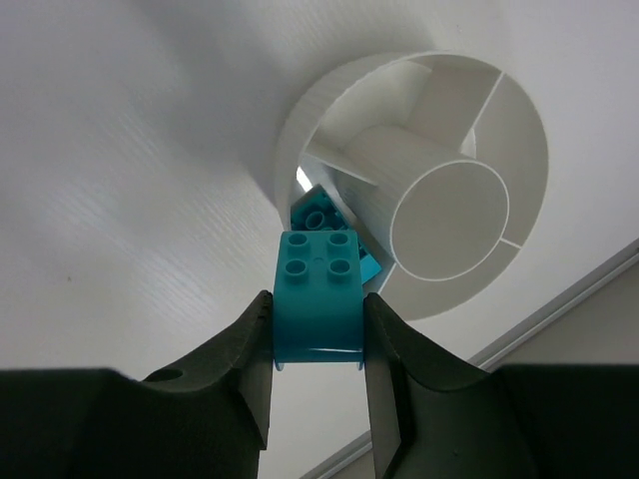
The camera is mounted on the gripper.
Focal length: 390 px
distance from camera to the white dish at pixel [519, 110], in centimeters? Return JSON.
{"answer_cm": 20.4}
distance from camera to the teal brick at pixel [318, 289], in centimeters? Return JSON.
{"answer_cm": 13.5}
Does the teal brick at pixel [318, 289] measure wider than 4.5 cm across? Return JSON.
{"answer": false}
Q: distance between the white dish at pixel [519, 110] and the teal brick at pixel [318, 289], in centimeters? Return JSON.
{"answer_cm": 15.1}
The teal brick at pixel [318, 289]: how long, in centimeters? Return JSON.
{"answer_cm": 5.0}
